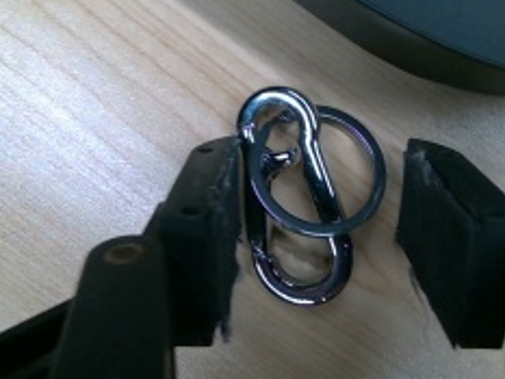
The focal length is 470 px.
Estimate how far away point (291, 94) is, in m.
0.099
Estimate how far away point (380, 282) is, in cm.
11.1
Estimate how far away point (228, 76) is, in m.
0.109
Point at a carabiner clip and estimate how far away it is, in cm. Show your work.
Pixel: (278, 107)
Edges: (308, 100), (321, 301)
Size in pixels = √((321 - 308)² + (301 - 100)²) = 201 px
Actual size ≈ 4.6 cm
Distance = focal length · actual size / size in pixels = 470 · 4.6 / 201 = 10.8 cm
